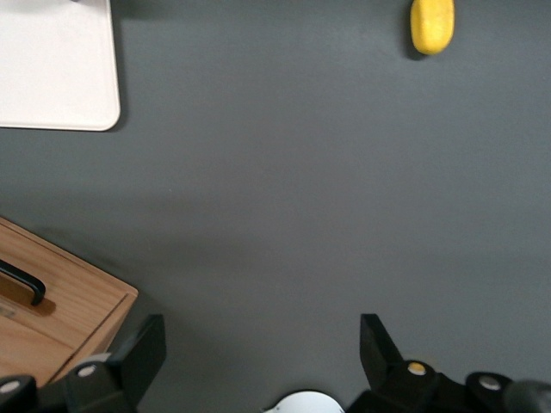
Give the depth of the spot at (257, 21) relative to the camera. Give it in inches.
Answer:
About 18.1 inches
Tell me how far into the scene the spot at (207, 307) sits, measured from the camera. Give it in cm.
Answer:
About 59.5 centimeters
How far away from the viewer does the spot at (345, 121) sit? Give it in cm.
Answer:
About 50.1 centimeters
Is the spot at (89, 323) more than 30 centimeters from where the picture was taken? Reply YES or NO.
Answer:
YES
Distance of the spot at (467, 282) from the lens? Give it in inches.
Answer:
About 23.1 inches
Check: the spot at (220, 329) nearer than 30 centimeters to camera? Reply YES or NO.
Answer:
NO
